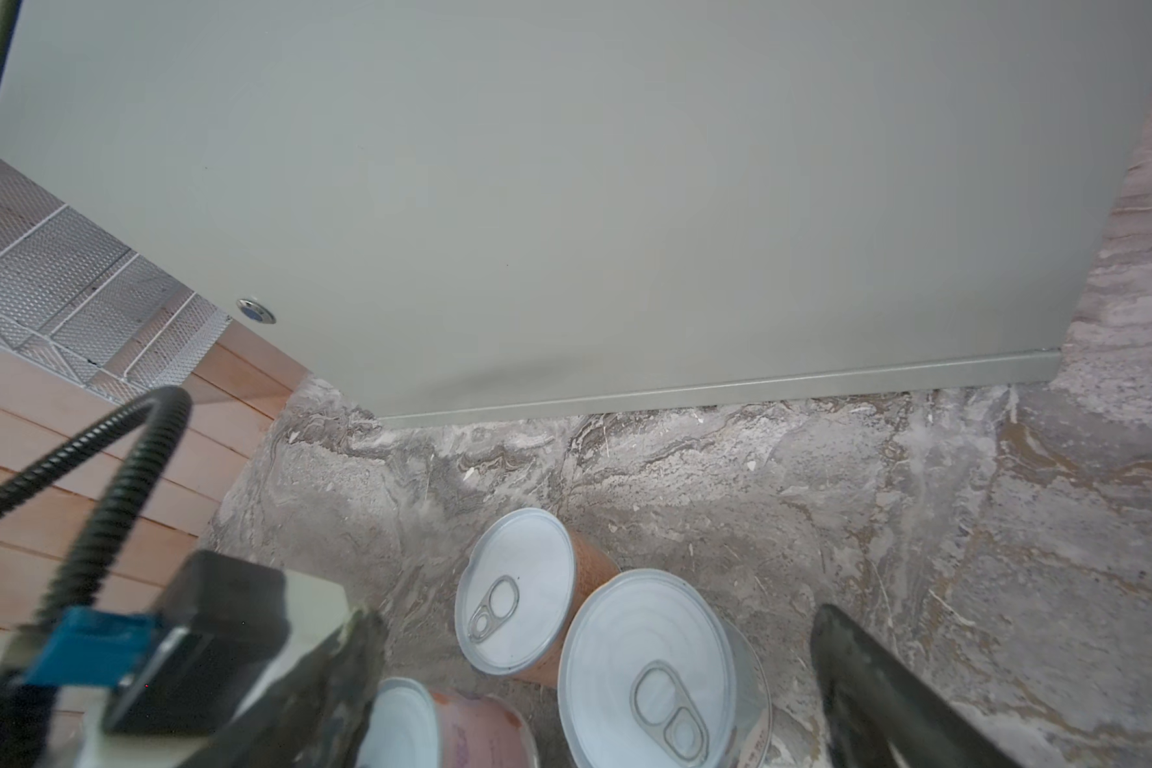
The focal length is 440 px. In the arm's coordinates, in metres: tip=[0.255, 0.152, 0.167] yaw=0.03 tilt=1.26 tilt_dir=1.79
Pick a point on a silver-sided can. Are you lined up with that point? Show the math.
Silver-sided can: at (648, 674)
Spot straight below the gripper: (720, 694)
Error right in the picture ≈ -0.028 m
Error up in the picture ≈ 0.009 m
Picture right, in the arm's axes = (cos(yaw), sin(yaw)) = (cos(0.03), sin(0.03)) = (1.000, 0.030)
Picture up, in the arm's axes = (-sin(yaw), cos(yaw)) = (-0.030, 1.000)
Move = error right * picture right + error up * picture up = -0.028 * (1.000, 0.030) + 0.009 * (-0.030, 1.000) = (-0.028, 0.008) m
Goal = tip + move = (0.255, 0.152) + (-0.028, 0.008) = (0.227, 0.160) m
Length of the move = sqrt((-0.028)^2 + 0.008^2) = 0.029 m
Lined up (within 0.02 m)? 0.029 >= 0.02, so no
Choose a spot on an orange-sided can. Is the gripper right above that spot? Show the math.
Orange-sided can: at (520, 593)
Spot straight below the gripper: (720, 694)
Error right in the picture ≈ -0.094 m
Error up in the picture ≈ 0.047 m
Picture right, in the arm's axes = (cos(yaw), sin(yaw)) = (cos(0.03), sin(0.03)) = (1.000, 0.030)
Picture up, in the arm's axes = (-sin(yaw), cos(yaw)) = (-0.030, 1.000)
Move = error right * picture right + error up * picture up = -0.094 * (1.000, 0.030) + 0.047 * (-0.030, 1.000) = (-0.095, 0.044) m
Goal = tip + move = (0.255, 0.152) + (-0.095, 0.044) = (0.160, 0.196) m
Length of the move = sqrt((-0.095)^2 + 0.044^2) = 0.105 m
Lined up (within 0.02 m)? 0.105 >= 0.02, so no
